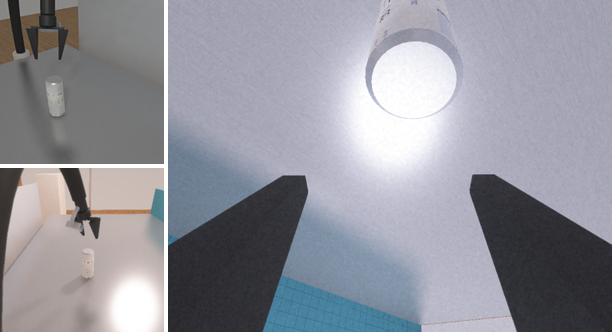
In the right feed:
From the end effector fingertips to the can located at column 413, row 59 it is 3 inches.
